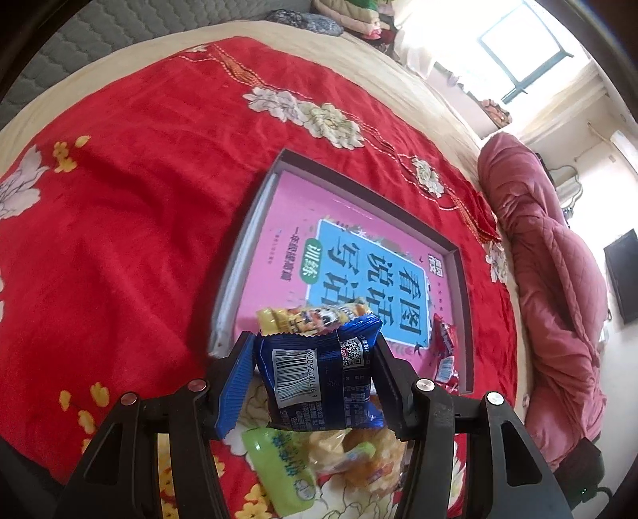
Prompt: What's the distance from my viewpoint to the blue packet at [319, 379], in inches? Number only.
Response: 4.1

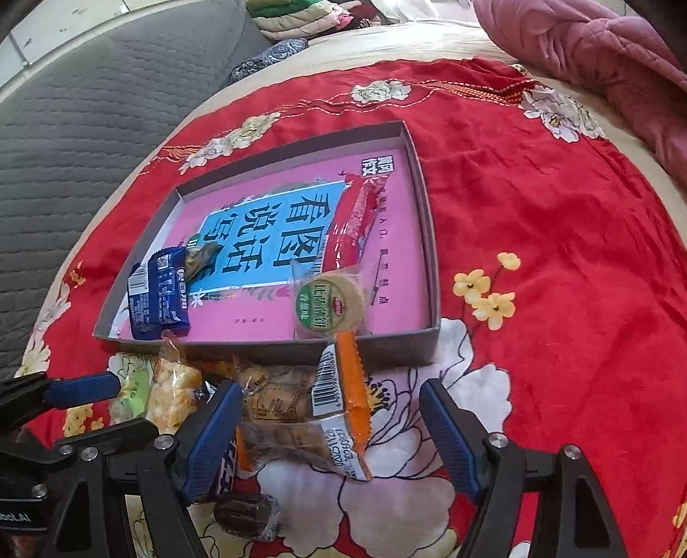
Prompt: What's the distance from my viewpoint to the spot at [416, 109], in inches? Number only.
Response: 12.3

